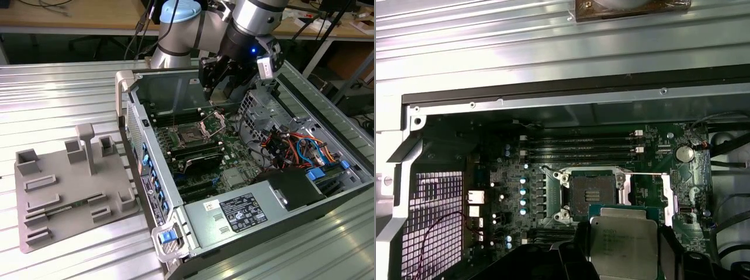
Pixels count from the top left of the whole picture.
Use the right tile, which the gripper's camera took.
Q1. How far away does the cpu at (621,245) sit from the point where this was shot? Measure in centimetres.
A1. 14.7

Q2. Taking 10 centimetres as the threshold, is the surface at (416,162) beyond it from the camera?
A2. yes

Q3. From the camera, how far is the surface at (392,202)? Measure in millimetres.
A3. 207

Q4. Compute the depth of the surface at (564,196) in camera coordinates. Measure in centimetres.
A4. 31.2

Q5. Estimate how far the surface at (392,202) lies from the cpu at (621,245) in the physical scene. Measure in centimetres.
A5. 20.0

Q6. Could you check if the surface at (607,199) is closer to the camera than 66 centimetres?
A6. yes

